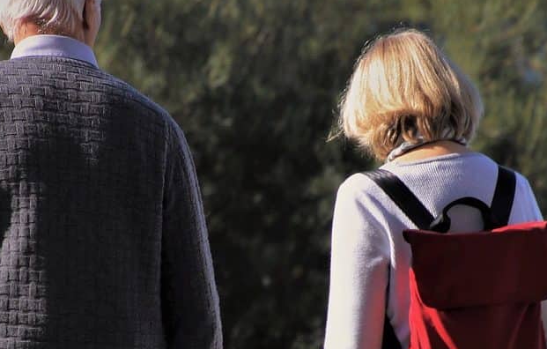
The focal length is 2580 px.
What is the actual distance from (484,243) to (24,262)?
970mm

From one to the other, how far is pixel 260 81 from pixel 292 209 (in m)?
1.13

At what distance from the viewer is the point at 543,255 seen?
5220mm

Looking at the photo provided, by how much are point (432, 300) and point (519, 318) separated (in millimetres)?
241

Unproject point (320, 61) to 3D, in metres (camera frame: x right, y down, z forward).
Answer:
(0.41, -1.00, 22.78)

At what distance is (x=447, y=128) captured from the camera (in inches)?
214

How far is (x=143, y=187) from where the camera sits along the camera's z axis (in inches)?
196

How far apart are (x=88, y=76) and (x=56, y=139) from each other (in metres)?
0.21

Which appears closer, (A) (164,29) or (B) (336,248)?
(B) (336,248)

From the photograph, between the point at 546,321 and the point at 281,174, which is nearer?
the point at 546,321

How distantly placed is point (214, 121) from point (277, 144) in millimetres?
934

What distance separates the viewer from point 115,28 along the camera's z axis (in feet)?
66.9

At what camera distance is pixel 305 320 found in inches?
864

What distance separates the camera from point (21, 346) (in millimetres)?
4763

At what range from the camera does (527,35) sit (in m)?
22.5

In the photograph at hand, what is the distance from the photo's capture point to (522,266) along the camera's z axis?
5.20 meters

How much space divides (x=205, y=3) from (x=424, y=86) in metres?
16.6

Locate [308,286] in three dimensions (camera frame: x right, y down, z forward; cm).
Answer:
(30, 96, 2196)

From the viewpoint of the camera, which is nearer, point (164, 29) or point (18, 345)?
point (18, 345)

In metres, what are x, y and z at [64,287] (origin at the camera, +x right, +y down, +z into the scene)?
(-0.39, 0.21, 4.82)

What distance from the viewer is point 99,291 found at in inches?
191
